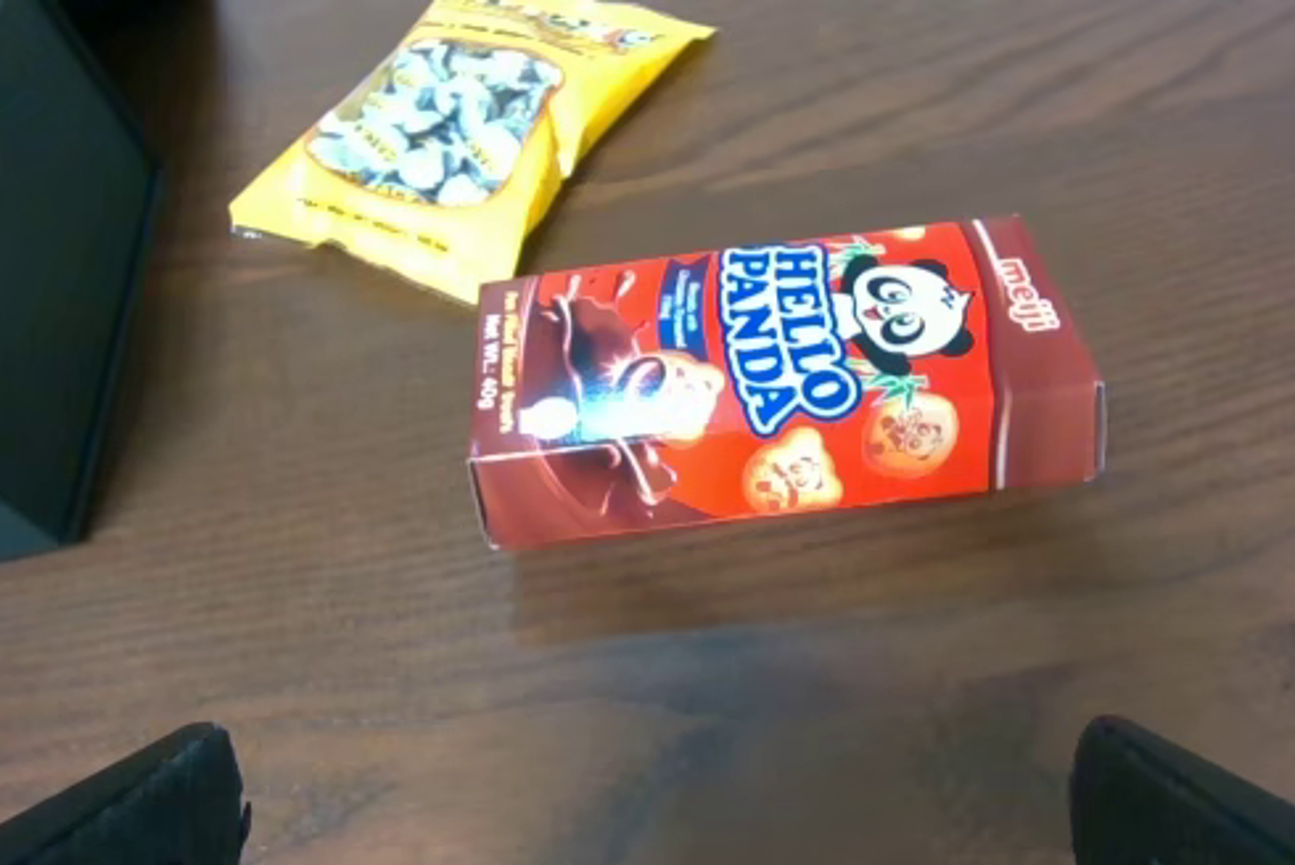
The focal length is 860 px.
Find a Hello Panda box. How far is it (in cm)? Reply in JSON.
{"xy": [841, 371], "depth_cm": 19.1}
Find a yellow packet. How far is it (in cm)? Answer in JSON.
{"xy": [418, 181], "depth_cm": 27.9}
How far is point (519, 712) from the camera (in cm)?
20.1
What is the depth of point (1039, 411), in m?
0.185
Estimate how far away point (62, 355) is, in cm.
25.6
